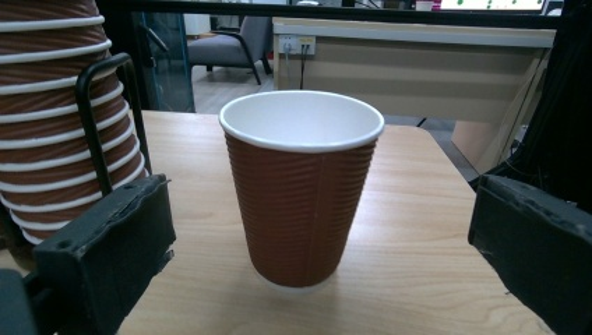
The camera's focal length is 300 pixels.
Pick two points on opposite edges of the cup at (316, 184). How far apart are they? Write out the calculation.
True span ≈ 11.9 cm
Edges: (295, 92), (335, 268)
Span in the image = √((335 - 295)² + (268 - 92)²) = 180 px
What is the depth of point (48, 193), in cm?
17.9
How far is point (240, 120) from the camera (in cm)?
18.0
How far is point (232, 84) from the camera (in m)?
3.190
